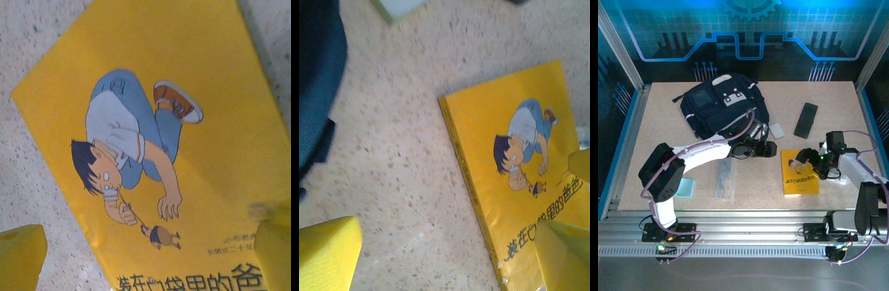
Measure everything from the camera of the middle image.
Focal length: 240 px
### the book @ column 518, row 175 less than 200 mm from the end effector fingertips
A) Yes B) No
A) Yes

